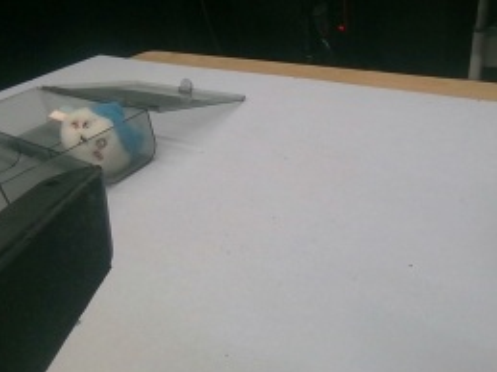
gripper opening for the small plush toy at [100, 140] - 2.5 inches
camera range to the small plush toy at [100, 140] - 12.2 inches
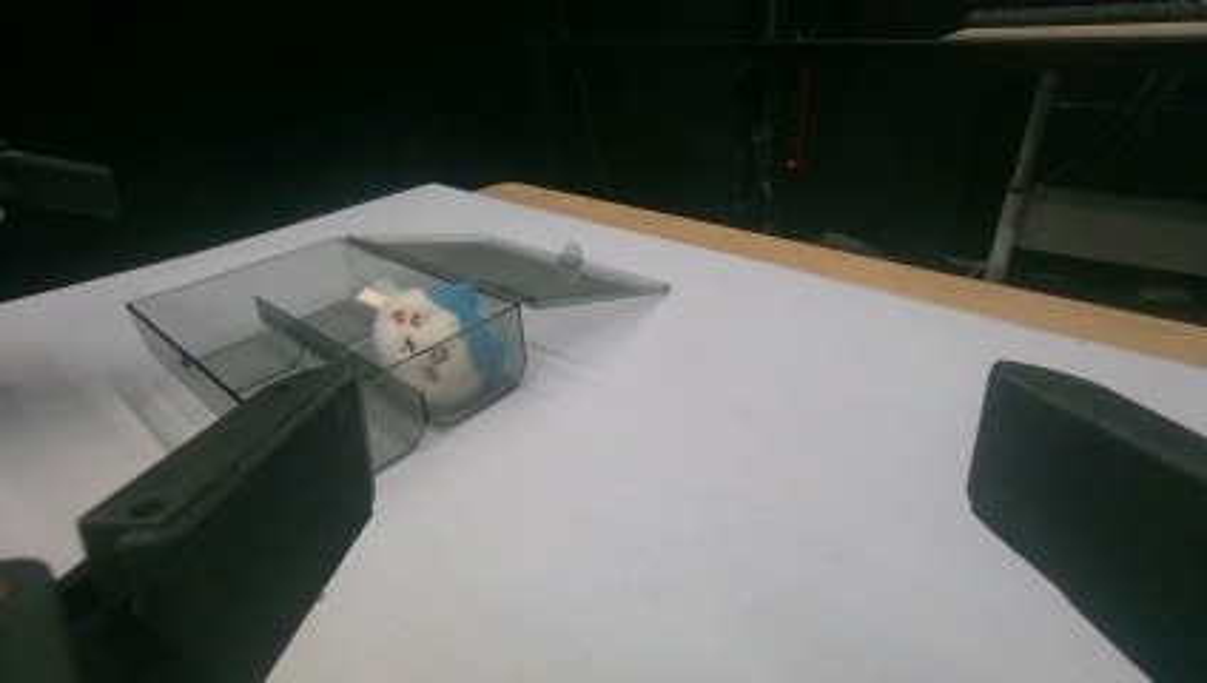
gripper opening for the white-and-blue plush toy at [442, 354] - 2.4 inches
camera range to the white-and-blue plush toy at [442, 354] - 10.7 inches
